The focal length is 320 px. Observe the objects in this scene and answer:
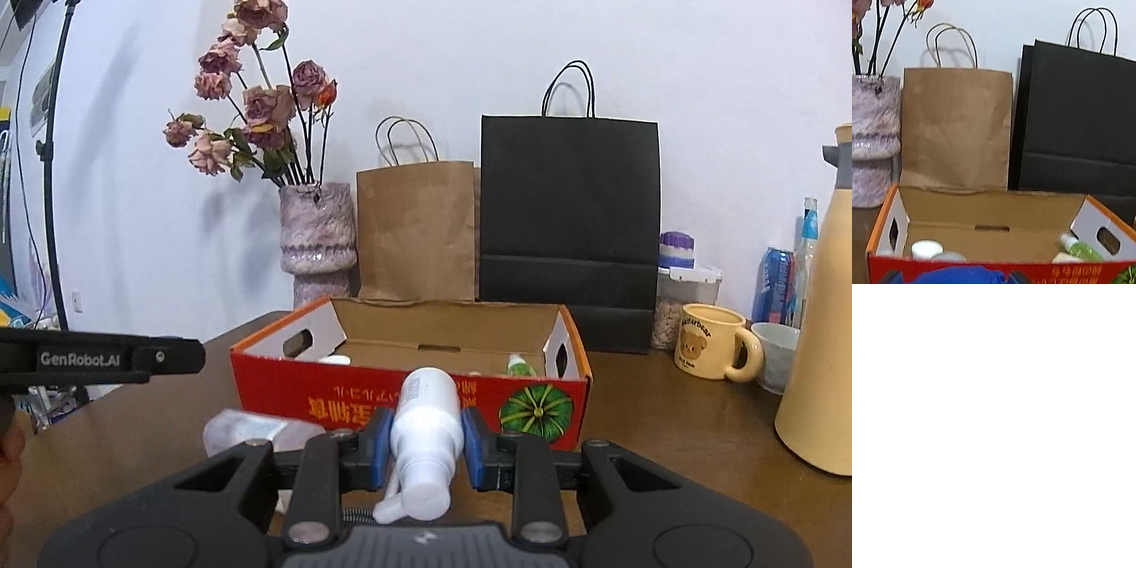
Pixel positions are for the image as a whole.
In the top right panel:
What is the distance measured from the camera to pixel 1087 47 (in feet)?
2.212

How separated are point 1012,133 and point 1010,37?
202 mm

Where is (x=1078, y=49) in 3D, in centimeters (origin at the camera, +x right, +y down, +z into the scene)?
(15.6, -17.3, 56.7)

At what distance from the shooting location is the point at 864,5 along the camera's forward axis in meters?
0.433

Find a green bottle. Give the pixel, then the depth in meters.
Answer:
(1082, 249), 0.434 meters

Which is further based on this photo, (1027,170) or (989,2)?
(989,2)

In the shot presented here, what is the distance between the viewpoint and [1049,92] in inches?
22.37

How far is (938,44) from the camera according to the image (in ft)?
2.094

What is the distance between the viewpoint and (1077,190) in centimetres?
59.5

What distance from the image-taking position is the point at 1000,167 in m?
0.616

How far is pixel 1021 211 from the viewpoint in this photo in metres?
0.537

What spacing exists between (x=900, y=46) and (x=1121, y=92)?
0.443 metres

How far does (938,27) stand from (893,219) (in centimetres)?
40.5

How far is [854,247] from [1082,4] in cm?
65.1

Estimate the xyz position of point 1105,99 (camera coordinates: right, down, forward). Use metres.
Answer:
(0.207, -0.084, 0.579)

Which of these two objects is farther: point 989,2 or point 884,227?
point 989,2

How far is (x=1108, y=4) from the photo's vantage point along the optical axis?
663 mm

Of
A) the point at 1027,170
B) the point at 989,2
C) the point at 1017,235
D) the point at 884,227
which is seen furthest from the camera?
the point at 989,2
